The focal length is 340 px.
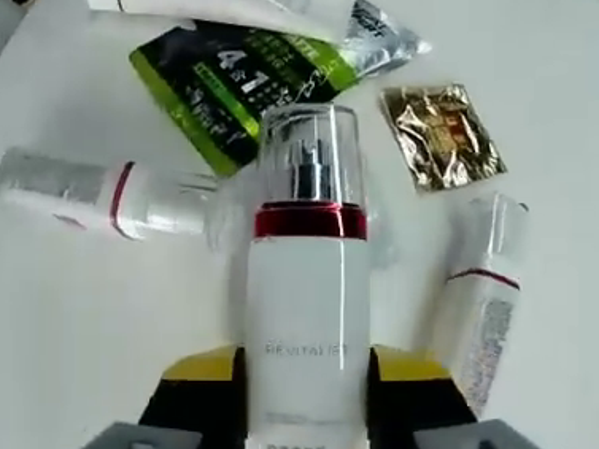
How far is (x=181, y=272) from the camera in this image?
13.7cm

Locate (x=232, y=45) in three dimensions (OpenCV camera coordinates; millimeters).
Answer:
(-40, -104, 172)

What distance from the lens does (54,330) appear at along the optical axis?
122mm

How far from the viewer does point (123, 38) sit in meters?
0.174

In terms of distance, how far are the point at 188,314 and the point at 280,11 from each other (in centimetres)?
16.8

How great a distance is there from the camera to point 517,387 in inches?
5.12

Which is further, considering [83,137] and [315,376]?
[83,137]

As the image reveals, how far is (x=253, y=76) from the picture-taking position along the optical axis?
167 millimetres

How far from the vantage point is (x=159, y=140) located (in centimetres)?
15.5

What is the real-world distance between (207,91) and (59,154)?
92mm

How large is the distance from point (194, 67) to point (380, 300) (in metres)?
0.156

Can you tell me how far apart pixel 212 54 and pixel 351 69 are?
8.1 cm

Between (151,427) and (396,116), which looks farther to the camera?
(396,116)

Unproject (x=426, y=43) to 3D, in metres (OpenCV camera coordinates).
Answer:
(0.086, -0.123, 0.192)

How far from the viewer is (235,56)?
17.0 cm

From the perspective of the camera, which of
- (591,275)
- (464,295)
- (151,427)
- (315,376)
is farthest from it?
(591,275)

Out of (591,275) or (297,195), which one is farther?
(591,275)

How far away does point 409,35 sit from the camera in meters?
0.192

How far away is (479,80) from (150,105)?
0.207 m

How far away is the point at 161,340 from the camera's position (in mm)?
128

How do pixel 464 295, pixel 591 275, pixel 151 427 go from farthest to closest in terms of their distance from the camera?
pixel 591 275, pixel 464 295, pixel 151 427

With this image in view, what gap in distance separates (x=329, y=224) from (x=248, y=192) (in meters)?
0.063

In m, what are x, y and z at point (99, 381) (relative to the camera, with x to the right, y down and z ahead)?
(-0.090, 0.072, 0.118)
